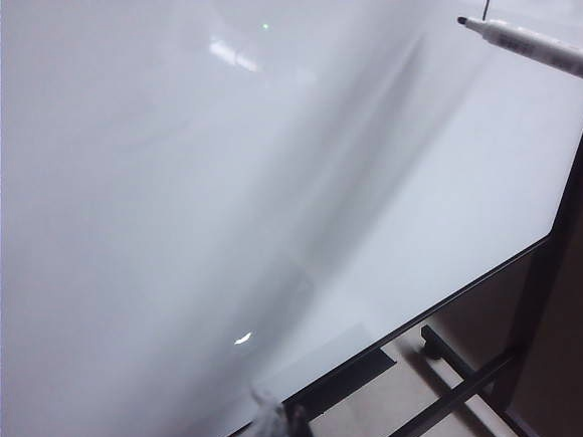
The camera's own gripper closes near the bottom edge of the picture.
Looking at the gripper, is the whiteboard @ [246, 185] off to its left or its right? left
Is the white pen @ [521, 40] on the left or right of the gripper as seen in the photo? right
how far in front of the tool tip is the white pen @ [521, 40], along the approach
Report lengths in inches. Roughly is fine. ~10 inches
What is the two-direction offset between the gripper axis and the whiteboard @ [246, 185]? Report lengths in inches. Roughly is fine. left 2 inches and down 2 inches
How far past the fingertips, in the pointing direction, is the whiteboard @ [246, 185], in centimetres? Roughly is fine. ~25 centimetres
